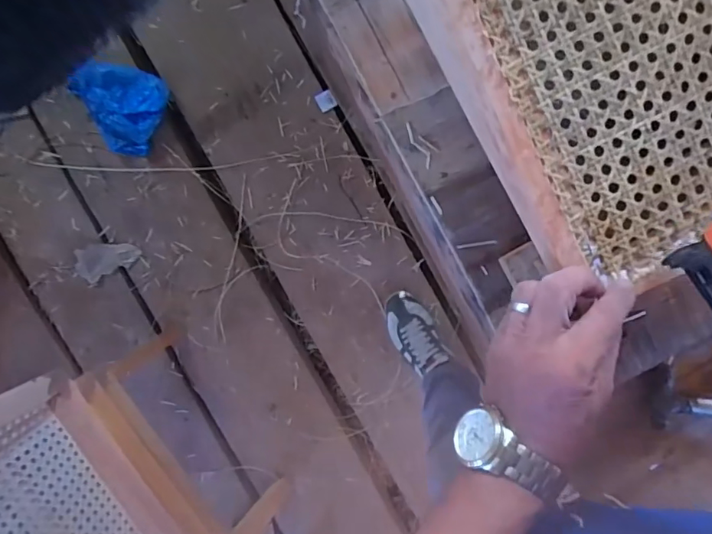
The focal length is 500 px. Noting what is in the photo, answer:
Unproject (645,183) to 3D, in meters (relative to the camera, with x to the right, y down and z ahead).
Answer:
(0.205, -0.059, 0.358)

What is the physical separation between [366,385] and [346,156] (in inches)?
22.01

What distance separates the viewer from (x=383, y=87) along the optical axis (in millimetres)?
450

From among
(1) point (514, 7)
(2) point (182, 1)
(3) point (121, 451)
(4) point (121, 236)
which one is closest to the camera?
(1) point (514, 7)

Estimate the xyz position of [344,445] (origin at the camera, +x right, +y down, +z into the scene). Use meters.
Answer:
(-0.028, 0.450, 1.270)

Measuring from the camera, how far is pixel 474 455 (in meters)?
0.349

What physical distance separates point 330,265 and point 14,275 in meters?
0.828

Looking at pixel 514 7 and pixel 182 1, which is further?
pixel 182 1

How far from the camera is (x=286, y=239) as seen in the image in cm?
121.1

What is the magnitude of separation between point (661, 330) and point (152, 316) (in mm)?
1122

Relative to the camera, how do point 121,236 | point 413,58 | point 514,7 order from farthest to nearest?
point 121,236 > point 413,58 > point 514,7

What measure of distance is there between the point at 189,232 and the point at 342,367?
1.646ft

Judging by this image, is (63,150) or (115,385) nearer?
(115,385)

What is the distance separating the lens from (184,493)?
0.840 meters

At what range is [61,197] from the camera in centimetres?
123.9

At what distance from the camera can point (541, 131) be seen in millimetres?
346

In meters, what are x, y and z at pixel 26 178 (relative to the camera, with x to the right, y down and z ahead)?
(-0.838, -0.225, 1.283)

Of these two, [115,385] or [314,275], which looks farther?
[314,275]

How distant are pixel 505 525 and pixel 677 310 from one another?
0.728ft

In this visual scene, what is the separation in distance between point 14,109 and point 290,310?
830mm

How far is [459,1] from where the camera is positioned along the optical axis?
0.320 metres

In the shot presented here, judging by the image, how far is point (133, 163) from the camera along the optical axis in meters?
1.226

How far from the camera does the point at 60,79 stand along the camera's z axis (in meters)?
1.191
